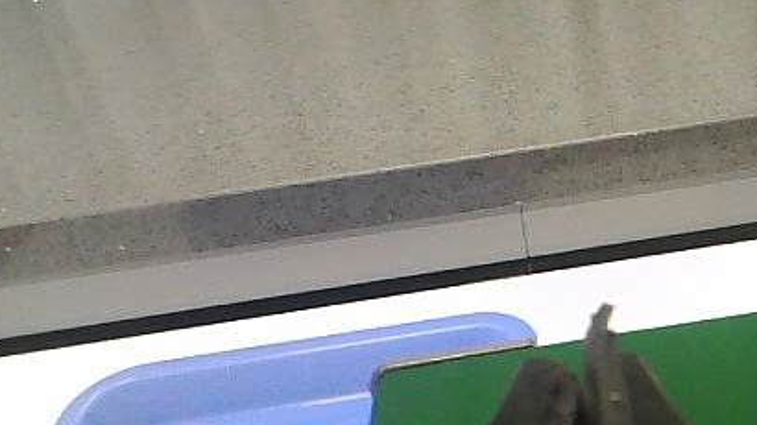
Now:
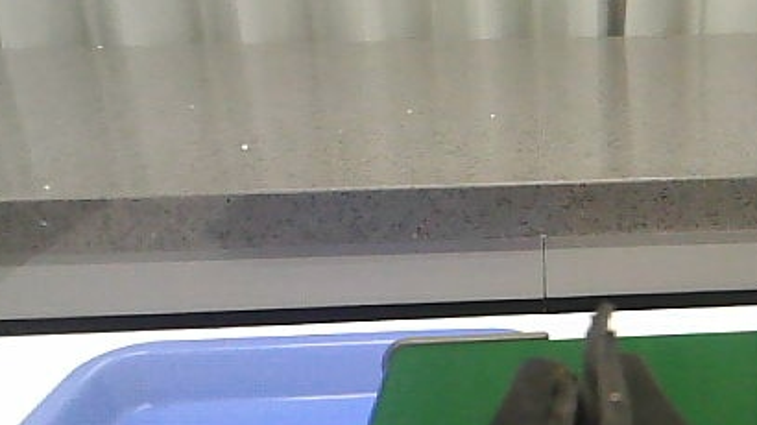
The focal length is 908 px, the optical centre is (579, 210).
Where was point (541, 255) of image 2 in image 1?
[521, 217]
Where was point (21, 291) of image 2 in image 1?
[0, 313]
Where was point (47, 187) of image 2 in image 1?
[3, 210]
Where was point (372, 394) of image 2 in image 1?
[367, 397]
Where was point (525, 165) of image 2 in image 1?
[492, 127]
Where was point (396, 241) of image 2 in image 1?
[370, 223]
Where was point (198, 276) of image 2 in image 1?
[175, 279]
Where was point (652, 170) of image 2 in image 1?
[624, 121]
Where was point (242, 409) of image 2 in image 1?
out of view
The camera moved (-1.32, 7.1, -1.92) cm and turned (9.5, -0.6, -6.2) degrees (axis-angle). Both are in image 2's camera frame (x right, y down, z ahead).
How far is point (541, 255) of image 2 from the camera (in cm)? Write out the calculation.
Match in image 1: (521, 217)
Lens distortion: small
Without the rotation = (521, 217) rotated by (-9.5, 0.6, 6.2) degrees = (521, 363)
Shift in y = 363 - 255 = 108 px
Pixels from centre = 363 - 210 = 153 px
Depth = (focal length * move down - pixels from centre * move ahead) / shift = (908 * 7.1 - 153 * (-1.92)) / 108 = (6446.8 - (-293.76)) / 108 = 6740.56 / 108 = 62.4 cm
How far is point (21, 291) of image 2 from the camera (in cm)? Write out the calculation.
Match in image 1: (0, 313)
Lens distortion: small
Without the rotation = (0, 313) rotated by (-9.5, 0.6, 6.2) degrees = (-18, 403)
Shift in y = 403 - 291 = 112 px
Pixels from centre = 403 - 210 = 193 px
Depth = (focal length * move down - pixels from centre * move ahead) / shift = (908 * 7.1 - 193 * (-1.92)) / 112 = (6446.8 - (-370.56)) / 112 = 6817.36 / 112 = 60.9 cm
